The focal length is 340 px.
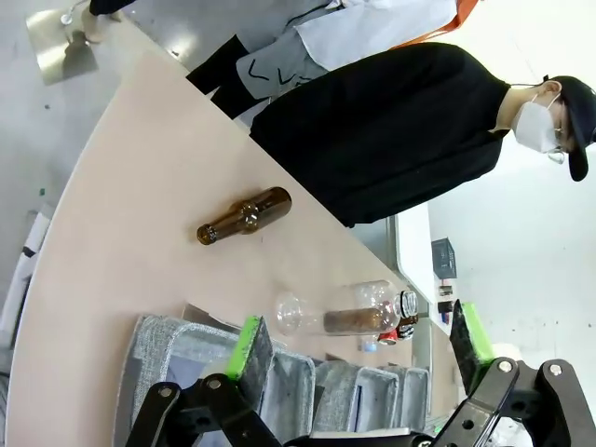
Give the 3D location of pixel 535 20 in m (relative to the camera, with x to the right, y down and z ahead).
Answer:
(1.485, -1.297, 1.428)

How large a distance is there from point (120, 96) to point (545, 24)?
233.3 centimetres

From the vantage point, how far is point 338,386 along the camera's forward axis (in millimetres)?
524

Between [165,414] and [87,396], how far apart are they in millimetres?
289

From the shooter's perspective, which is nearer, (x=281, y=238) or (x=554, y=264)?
(x=281, y=238)

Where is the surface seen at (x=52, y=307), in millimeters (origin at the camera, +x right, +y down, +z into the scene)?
(-244, 79, 266)

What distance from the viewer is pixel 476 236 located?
3.13m

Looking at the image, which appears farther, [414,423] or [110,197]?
[414,423]

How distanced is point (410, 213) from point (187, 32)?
1537mm

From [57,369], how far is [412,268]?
134.4 centimetres

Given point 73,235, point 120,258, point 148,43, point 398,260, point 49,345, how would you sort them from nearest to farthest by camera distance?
point 49,345 → point 73,235 → point 120,258 → point 398,260 → point 148,43

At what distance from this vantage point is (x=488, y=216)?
2.91 meters

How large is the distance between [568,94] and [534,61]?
1.65 m

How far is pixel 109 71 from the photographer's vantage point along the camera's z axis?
4.019ft

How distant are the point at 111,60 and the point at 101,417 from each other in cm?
150.7

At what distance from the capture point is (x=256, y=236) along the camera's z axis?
0.56 metres

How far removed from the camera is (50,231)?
0.28 m

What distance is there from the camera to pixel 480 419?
0.219 ft

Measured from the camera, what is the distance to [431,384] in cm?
169.5

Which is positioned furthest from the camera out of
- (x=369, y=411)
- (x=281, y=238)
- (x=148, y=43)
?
(x=148, y=43)

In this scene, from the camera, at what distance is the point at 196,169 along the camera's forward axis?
475 millimetres

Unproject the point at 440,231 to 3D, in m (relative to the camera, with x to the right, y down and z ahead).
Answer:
(1.454, 0.029, 3.257)

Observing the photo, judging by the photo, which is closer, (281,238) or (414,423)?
(281,238)
